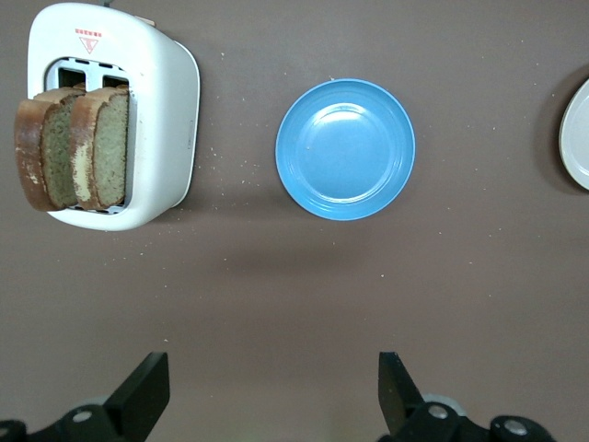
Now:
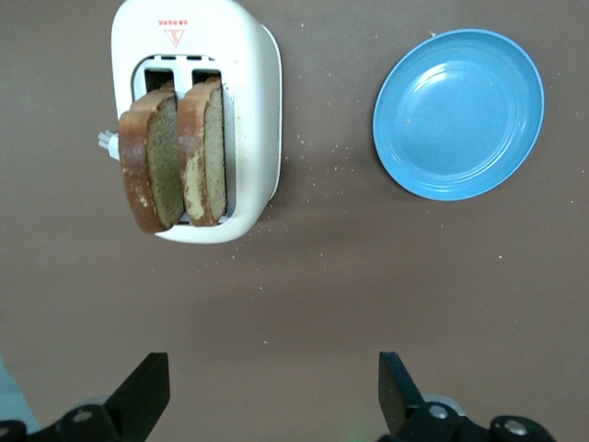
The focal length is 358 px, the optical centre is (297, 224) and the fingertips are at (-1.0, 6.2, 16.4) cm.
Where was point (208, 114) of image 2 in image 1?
[104, 113]
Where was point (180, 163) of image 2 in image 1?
[71, 149]
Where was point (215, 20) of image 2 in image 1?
[127, 37]
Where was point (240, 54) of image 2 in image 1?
[146, 69]
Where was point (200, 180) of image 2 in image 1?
[87, 167]
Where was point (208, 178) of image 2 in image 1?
[97, 167]
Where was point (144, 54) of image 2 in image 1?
[58, 55]
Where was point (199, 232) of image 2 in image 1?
[96, 218]
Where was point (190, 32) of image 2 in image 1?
[103, 43]
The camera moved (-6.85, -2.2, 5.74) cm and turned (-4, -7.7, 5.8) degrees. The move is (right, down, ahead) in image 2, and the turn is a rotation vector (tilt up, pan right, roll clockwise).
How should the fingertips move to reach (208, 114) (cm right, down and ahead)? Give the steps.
Same point in image 1: (104, 113)
Lens distortion: small
With the camera's turn undone = (104, 113) rotated by (4, 7.7, -5.8) degrees = (148, 110)
Shift in x = 148 − 208 = -60 px
Pixels from centre = 148 − 297 = -149 px
Depth = (focal length × move right − pixels from centre × move ahead) ÷ shift = (358 × (-6.85) − (-149) × 5.74) ÷ (-60) = (-2452.3 − (-855.26)) ÷ (-60) = -1597.04 ÷ (-60) = 26.6 cm
Right of the camera = (x − centre x) × depth ÷ focal length = (208 − 297) × 26.6 ÷ 358 = -6.6 cm
Down from the camera = (y − centre y) × depth ÷ focal length = (114 − 224) × 26.6 ÷ 358 = -8.2 cm
Offset = (right, down, depth) − fingertips = (-6.6, -8.2, 26.6) − (-1.0, 6.2, 16.4) = (-5.6, -14.4, 10.2) cm
Would the fingertips close on that exact spot? no
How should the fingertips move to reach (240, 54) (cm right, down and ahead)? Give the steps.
Same point in image 1: (146, 69)
Lens distortion: small
With the camera's turn undone = (146, 69) rotated by (4, 7.7, -5.8) degrees = (181, 61)
Shift in x = 181 − 240 = -59 px
Pixels from centre = 181 − 297 = -116 px
Depth = (focal length × move right − pixels from centre × move ahead) ÷ shift = (358 × (-6.85) − (-116) × 5.74) ÷ (-59) = (-2452.3 − (-665.84)) ÷ (-59) = -1786.46 ÷ (-59) = 30.3 cm
Right of the camera ≈ -4.8 cm
Down from the camera ≈ -14.5 cm
Offset = (right, down, depth) − fingertips = (-4.8, -14.5, 30.3) − (-1.0, 6.2, 16.4) = (-3.8, -20.7, 13.9) cm
Would the fingertips close on that exact spot? no
